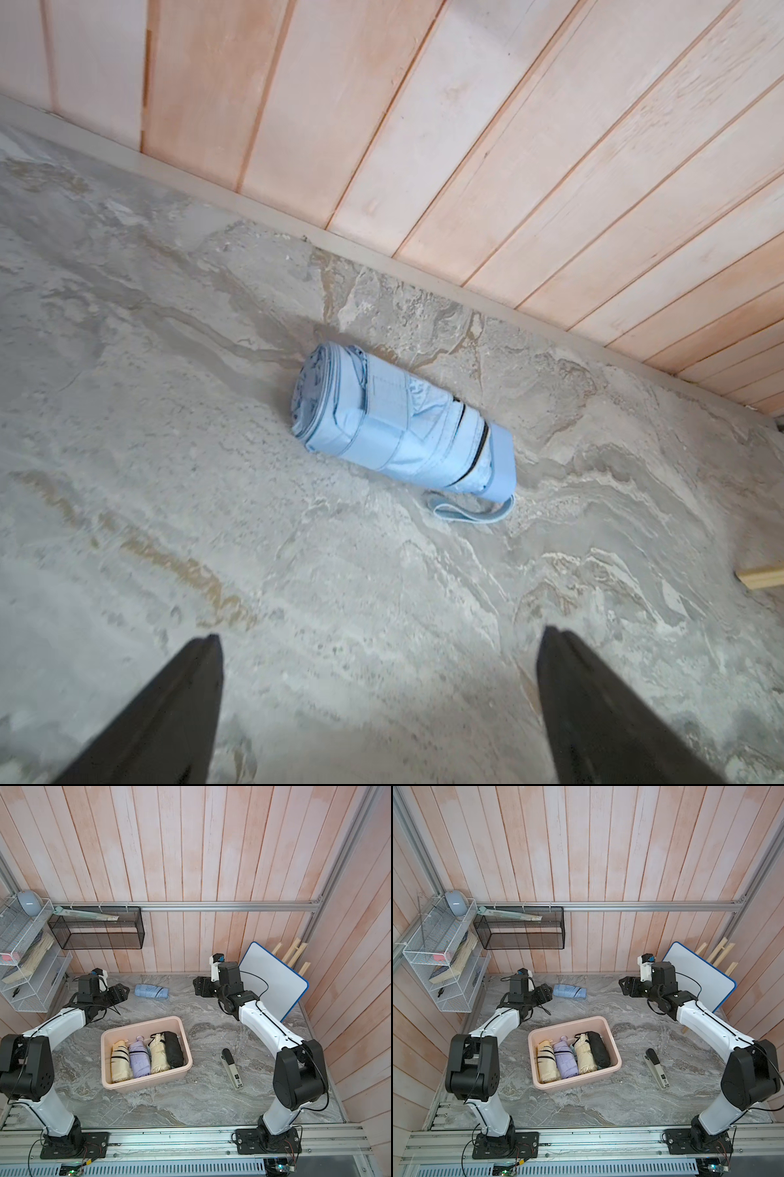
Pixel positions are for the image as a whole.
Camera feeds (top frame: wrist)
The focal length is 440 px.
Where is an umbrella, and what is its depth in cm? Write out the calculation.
Location: (400, 430)
Endpoints: (387, 476), (433, 385)
Size in the image = sqrt((433 - 387)^2 + (476 - 385)^2) = 102 px
Real size: about 6.0 cm
Distance = focal length * real size / size in the image = 440 * 6.0 / 102 = 25.9 cm
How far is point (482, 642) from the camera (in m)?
0.272
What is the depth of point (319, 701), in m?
0.216
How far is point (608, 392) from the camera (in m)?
0.441
